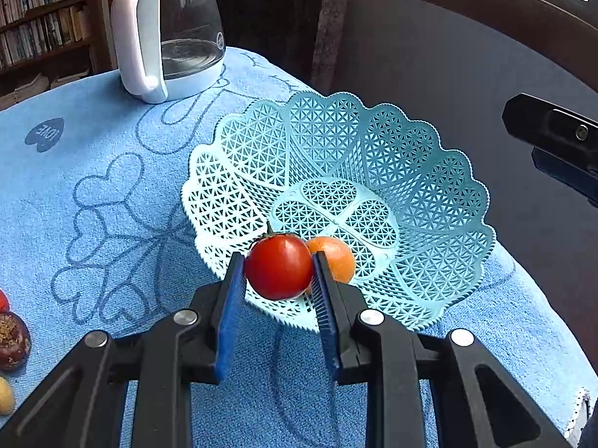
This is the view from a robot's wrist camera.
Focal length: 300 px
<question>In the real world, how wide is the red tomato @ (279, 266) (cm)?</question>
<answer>2.6 centimetres</answer>
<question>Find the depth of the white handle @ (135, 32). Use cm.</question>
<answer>24.7 centimetres</answer>
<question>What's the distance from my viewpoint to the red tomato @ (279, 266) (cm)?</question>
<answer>10.8 centimetres</answer>
